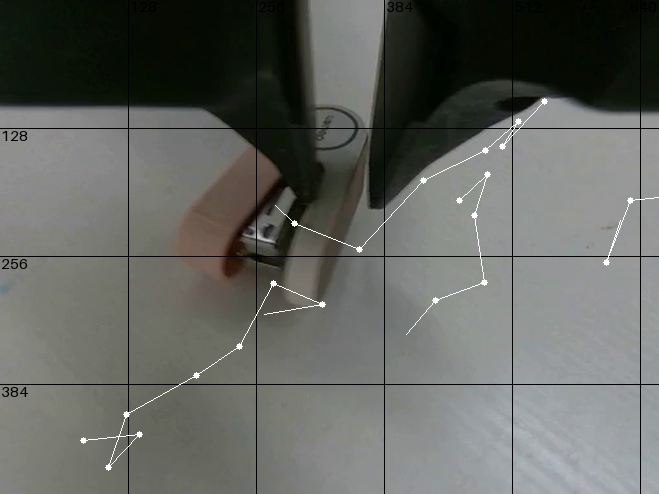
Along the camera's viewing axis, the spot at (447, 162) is 7.4 in out.
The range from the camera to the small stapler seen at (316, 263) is 5.3 in.
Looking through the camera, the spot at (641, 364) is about 5.5 in away.
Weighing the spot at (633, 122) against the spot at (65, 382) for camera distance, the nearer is the spot at (65, 382).
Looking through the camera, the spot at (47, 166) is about 7.2 in away.
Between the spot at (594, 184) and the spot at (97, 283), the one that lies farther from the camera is the spot at (594, 184).
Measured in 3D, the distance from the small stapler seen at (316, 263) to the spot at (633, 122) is 6.0 in.
